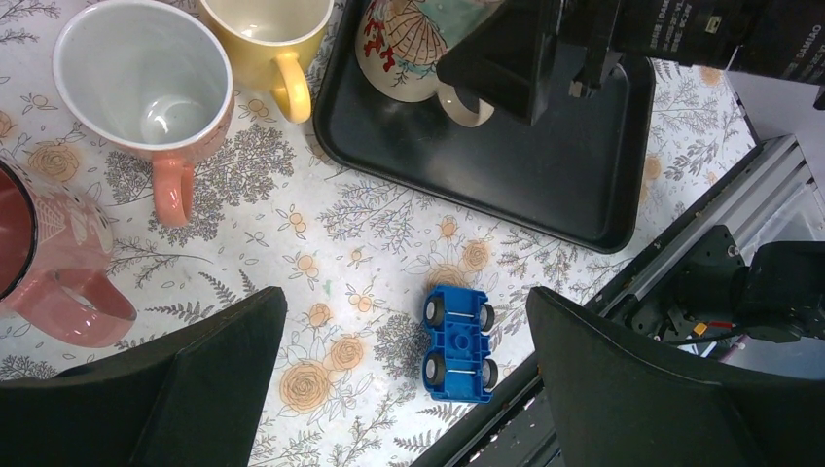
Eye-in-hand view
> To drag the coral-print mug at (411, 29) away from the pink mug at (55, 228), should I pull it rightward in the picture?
Yes
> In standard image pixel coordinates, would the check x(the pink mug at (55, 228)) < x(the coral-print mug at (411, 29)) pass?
Yes
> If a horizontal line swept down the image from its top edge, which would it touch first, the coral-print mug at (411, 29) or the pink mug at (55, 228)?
The coral-print mug
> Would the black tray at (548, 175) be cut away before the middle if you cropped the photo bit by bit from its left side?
No
